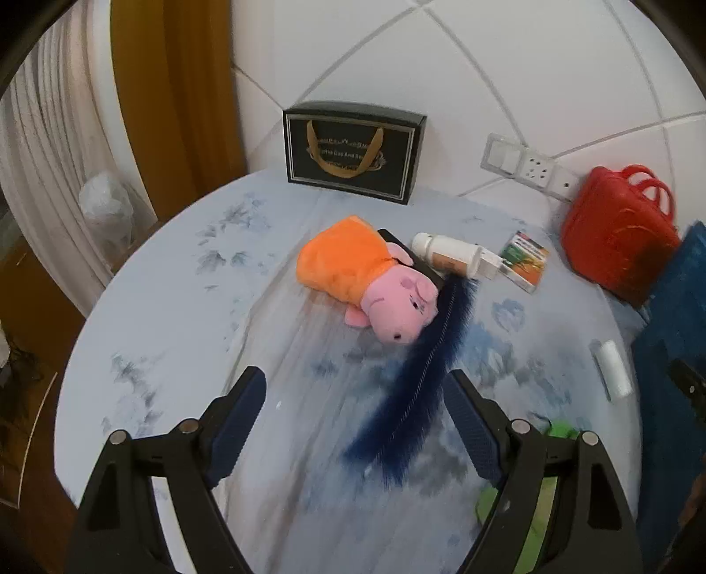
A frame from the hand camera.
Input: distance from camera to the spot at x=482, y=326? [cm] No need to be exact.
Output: 35
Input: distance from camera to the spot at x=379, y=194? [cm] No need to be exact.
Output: 53
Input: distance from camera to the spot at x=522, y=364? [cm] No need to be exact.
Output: 31
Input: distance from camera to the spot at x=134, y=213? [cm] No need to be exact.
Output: 87
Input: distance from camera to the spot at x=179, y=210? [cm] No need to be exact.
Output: 70
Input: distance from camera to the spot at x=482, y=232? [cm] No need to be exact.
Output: 49
